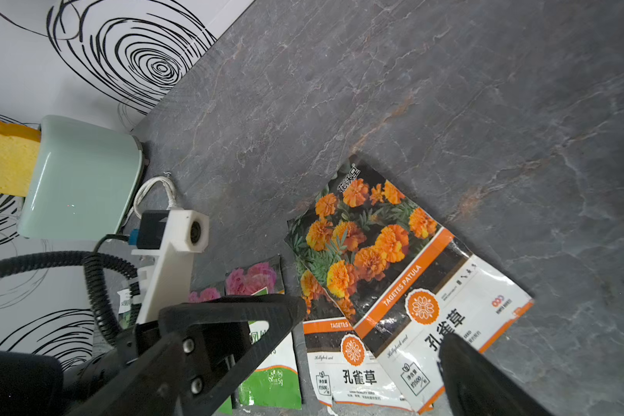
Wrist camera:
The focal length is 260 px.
Input: How far does the hand have to reach forward to get level with the marigold packet at x=350, y=378? Answer in a sentence.
Output: The marigold packet at x=350, y=378 lies ahead of the gripper tips, along the gripper axis, by 8.1 cm.
Input: How do I reposition the tool tip sideways and up or down so it's aimed at the marigold packet at x=350, y=378? Answer in a sentence.
Output: Centering the claw on the marigold packet at x=350, y=378 means moving it 3.3 cm right and 15.5 cm down.
